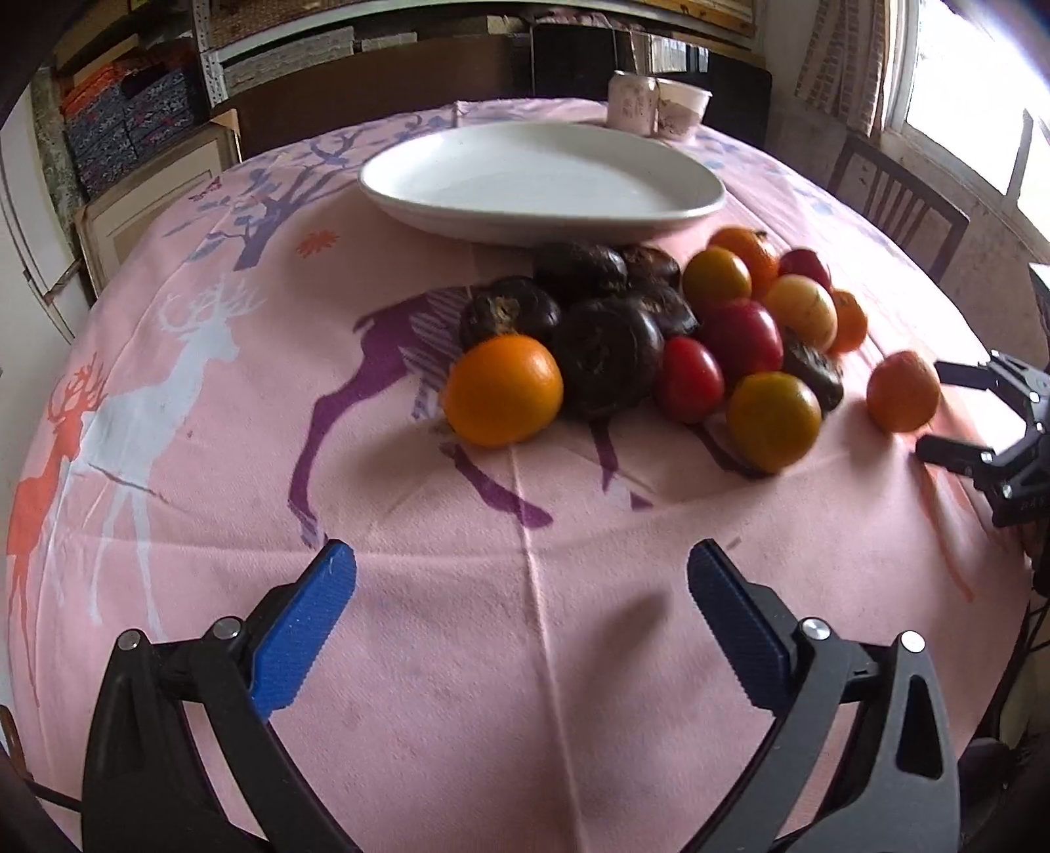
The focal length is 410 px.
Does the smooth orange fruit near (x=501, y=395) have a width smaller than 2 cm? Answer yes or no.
no
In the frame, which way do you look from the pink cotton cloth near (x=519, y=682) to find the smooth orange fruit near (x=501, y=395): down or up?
up
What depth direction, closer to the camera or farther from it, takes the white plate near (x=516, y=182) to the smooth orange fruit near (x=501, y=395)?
closer
